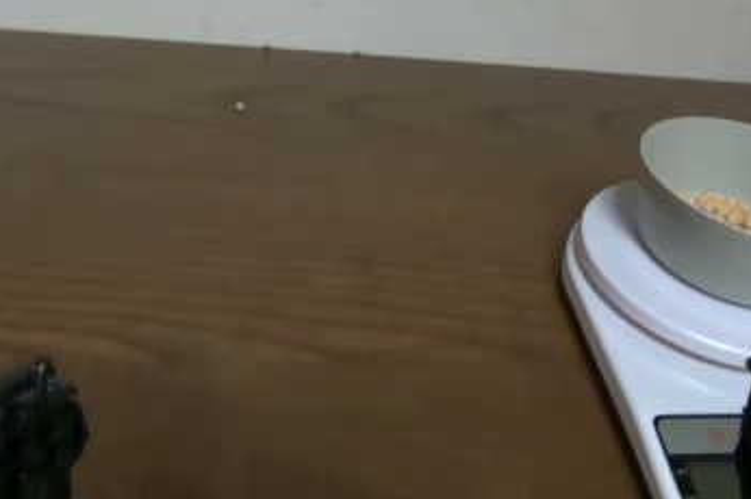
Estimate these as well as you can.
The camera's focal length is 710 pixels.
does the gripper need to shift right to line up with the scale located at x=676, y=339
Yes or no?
yes
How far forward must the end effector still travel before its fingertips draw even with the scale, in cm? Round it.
18 cm
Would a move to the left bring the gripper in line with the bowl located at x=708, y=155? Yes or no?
no
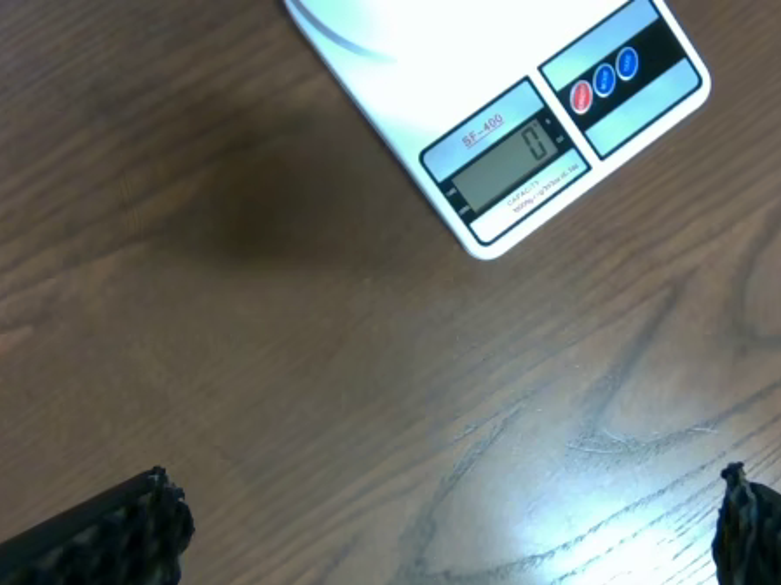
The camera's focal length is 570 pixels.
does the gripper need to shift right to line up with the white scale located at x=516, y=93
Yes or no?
yes
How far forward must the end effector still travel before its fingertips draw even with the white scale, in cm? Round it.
22 cm
